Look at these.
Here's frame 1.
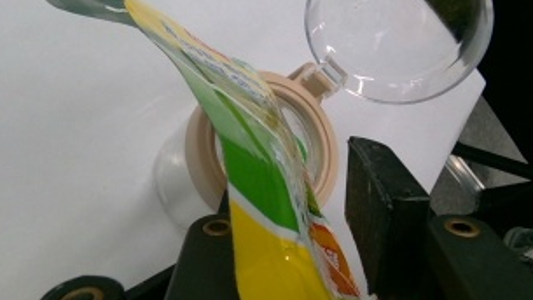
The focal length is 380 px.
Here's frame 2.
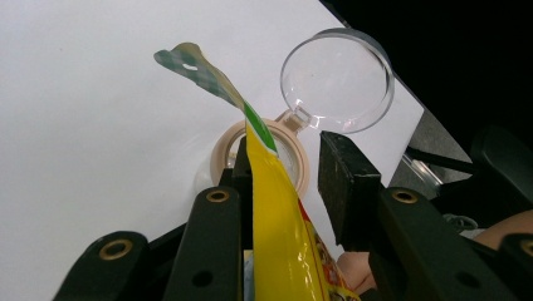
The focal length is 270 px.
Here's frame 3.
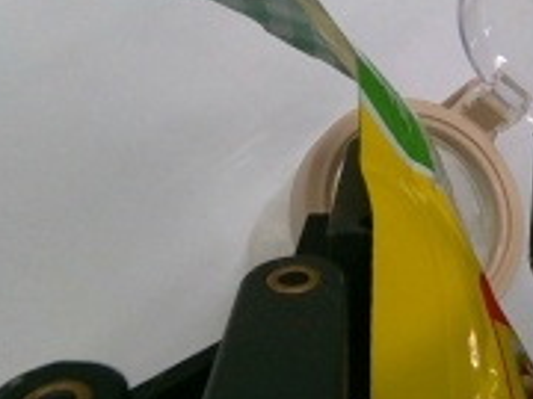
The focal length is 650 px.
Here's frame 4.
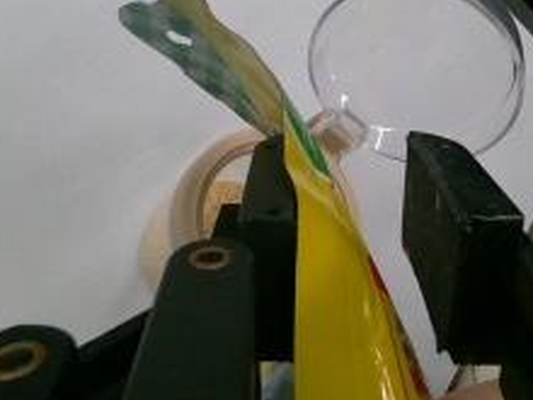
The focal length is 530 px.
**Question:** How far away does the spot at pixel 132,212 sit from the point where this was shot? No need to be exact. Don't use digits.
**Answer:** two hundred eighty-eight millimetres

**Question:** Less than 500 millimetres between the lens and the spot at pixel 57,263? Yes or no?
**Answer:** yes

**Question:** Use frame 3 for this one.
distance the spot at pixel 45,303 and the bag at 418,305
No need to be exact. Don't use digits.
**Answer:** two hundred eighteen millimetres

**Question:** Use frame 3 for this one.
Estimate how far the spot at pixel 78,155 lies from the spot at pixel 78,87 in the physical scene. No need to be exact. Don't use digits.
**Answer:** thirty millimetres

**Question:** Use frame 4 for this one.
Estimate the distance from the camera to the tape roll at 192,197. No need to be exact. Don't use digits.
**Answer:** two hundred four millimetres

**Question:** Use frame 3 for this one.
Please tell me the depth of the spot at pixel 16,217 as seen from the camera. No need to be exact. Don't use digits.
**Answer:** two hundred seventy-five millimetres

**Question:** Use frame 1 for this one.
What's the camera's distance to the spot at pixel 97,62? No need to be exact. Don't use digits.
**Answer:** two hundred fifty-two millimetres

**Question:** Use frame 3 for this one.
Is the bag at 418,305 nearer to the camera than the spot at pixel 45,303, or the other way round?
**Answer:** the bag at 418,305

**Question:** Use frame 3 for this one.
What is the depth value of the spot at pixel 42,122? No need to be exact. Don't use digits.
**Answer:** two hundred eighty-six millimetres

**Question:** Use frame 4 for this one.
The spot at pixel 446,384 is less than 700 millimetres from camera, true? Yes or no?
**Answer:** yes

